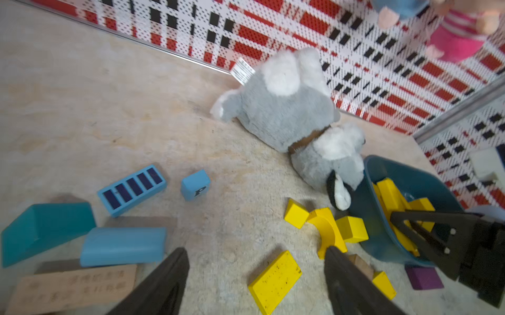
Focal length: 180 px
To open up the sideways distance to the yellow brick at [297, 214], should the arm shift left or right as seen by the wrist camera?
left

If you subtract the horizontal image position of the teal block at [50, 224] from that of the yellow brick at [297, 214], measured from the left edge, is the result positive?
yes

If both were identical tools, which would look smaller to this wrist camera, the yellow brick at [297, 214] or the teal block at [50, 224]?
the yellow brick

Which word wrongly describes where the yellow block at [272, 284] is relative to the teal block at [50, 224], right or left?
left

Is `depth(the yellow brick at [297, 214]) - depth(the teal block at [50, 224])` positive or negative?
positive

